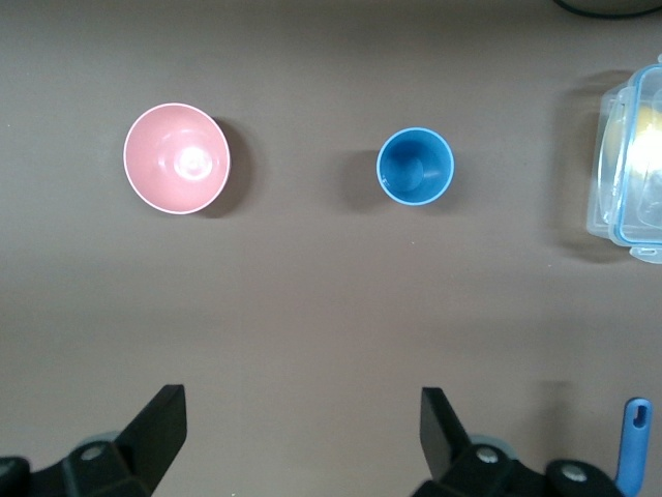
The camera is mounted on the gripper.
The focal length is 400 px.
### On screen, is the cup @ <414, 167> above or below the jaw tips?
In the picture, the cup @ <414, 167> is above the jaw tips.

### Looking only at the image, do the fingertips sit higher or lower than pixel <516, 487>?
The fingertips are higher in the image.

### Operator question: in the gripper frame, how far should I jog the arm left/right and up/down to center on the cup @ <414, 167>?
Move the gripper 0.121 metres right and 0.126 metres up.

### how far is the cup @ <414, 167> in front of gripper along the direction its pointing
Estimated 0.382 metres.

